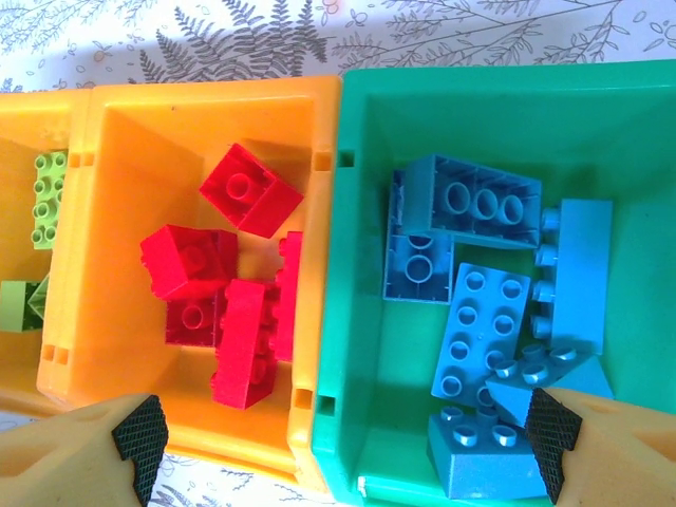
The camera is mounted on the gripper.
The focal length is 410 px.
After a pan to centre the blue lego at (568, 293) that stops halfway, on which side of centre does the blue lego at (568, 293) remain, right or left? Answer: right
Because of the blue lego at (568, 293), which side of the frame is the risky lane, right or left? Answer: right
